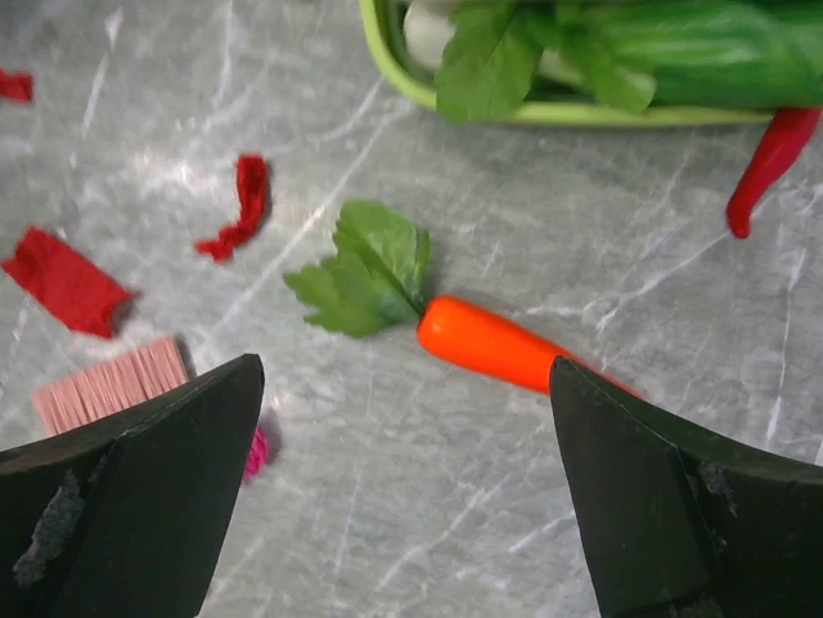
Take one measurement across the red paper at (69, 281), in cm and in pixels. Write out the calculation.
True size ≈ 4.7 cm
Edges: (49, 310), (86, 259)
Apparent size = √((86 - 49)² + (310 - 259)²) = 63 px
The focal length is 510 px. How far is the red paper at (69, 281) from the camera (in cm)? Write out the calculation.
Distance = focal length · true size / apparent size = 510 · 4.7 / 63 = 38.0 cm
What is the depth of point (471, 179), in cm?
37.2
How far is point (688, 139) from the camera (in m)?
0.368
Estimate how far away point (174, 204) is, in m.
0.379
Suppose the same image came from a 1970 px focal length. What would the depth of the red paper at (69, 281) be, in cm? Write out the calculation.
Distance = focal length · true size / apparent size = 1970 · 4.7 / 63 = 147.0 cm
